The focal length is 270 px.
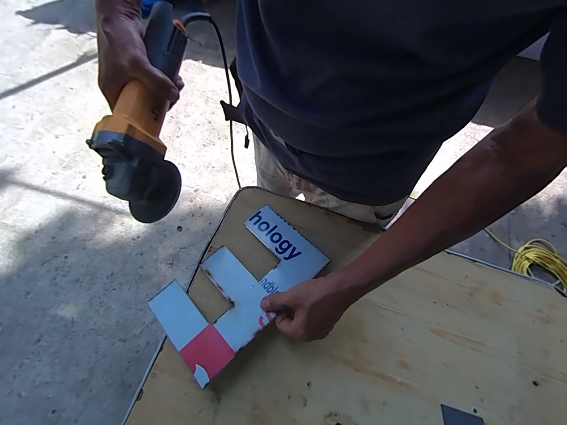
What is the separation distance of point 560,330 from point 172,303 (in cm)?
62.3

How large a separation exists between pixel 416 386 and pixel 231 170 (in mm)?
1208

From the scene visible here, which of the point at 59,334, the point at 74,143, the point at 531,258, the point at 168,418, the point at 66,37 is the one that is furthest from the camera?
the point at 66,37

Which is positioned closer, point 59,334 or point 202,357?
point 202,357

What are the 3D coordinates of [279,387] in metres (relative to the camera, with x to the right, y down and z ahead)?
(-0.005, 0.251, 0.387)

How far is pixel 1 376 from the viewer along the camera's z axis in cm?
101.6

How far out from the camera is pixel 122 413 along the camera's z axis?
0.97 meters

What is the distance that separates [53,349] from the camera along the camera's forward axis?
1.05 meters

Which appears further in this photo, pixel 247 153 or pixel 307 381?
pixel 247 153

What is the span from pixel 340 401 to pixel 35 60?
8.034 ft

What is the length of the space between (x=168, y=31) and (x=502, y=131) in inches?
16.76

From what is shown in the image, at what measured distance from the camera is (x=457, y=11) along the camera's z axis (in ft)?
0.53

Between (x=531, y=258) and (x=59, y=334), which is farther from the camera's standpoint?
(x=531, y=258)

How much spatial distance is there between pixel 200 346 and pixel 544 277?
1634mm

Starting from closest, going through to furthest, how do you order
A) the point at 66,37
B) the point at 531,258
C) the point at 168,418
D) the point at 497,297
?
1. the point at 168,418
2. the point at 497,297
3. the point at 531,258
4. the point at 66,37

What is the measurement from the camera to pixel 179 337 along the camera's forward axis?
1.248 feet

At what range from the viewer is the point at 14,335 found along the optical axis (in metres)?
1.08

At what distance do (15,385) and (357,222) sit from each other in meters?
1.40

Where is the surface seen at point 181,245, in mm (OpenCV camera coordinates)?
(-467, 150, 1235)

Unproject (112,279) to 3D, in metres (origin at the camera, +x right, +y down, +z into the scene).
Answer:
(-0.737, 0.287, 1.162)

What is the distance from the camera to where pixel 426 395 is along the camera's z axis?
0.40 meters

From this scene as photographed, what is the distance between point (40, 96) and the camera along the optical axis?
5.200ft

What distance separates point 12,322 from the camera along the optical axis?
3.579 ft
